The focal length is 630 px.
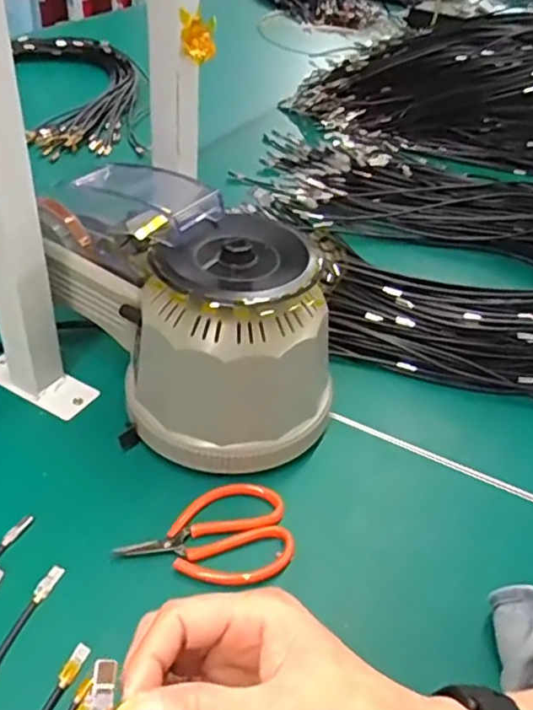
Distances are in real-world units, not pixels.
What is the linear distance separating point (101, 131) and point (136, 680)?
87.3cm

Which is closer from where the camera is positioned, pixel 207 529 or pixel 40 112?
pixel 207 529

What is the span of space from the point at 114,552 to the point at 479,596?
254 millimetres

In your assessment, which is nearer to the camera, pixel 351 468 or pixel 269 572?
pixel 269 572

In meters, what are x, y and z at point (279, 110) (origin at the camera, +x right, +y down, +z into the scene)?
(0.023, -0.432, 1.113)

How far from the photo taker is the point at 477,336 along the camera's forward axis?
1.833 feet

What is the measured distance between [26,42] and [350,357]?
0.992 metres

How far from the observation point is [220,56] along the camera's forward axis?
1575mm

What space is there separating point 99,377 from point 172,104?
0.771 feet

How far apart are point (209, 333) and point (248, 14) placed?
163.3 centimetres

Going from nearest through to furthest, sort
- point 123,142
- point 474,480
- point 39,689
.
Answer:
point 39,689, point 474,480, point 123,142

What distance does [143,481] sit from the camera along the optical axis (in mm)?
456

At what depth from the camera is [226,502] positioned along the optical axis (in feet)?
1.452

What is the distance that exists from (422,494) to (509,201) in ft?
1.431

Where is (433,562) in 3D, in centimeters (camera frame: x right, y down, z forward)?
(12.1, 15.0, 45.3)

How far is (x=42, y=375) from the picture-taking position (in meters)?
0.496

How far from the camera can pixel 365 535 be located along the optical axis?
460mm

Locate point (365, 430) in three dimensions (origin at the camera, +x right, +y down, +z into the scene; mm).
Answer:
(80, 61, 510)

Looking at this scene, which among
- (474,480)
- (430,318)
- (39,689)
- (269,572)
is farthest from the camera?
(430,318)

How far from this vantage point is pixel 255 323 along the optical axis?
41.0 centimetres

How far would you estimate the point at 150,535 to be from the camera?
0.422m

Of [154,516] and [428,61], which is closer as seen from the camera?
[154,516]

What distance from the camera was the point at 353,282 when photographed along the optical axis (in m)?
0.597
